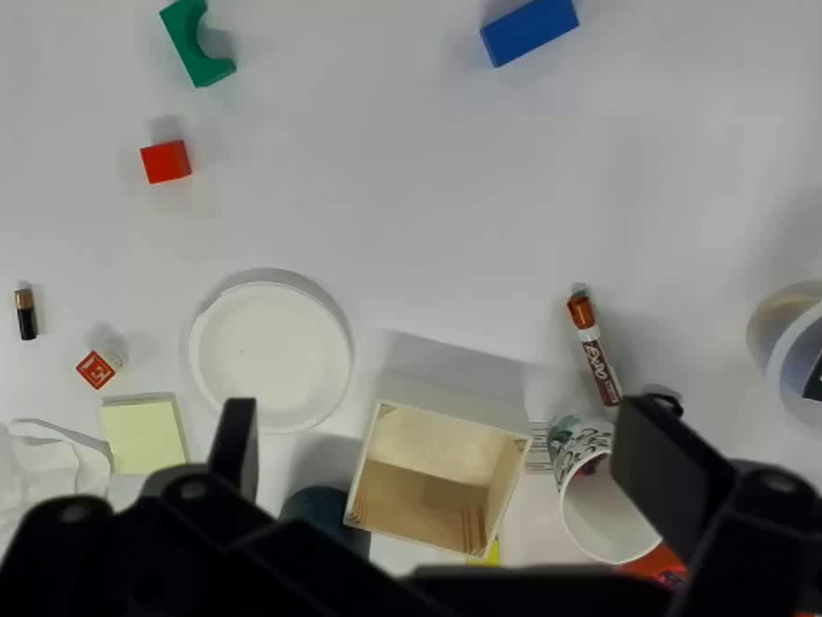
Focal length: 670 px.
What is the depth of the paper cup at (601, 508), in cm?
52.2
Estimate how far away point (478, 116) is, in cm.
52.6
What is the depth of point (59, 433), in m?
0.694
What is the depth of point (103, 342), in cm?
65.3
